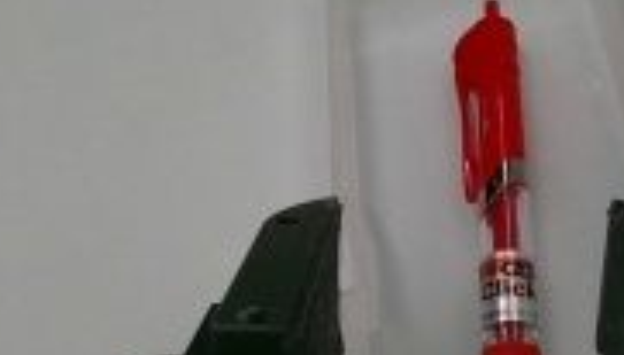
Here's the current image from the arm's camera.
- 3D dist the point at (x=146, y=149) to the red pen at (x=498, y=291): 104 millimetres.
- 3D dist the point at (x=508, y=25) to the point at (x=477, y=36): 8 millimetres.
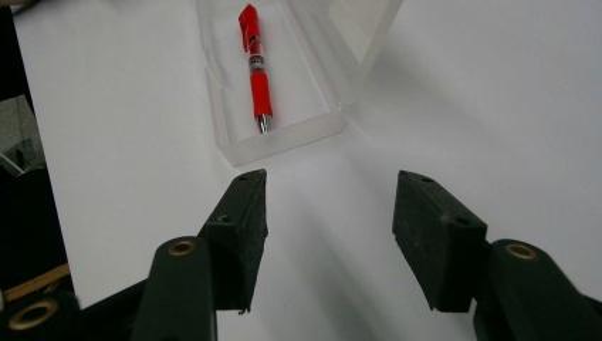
- 3D dist the point at (x=56, y=22) to the point at (x=378, y=299): 405 millimetres.
- 3D dist the red plastic pen at (x=257, y=67) to the point at (x=509, y=95): 154 millimetres.
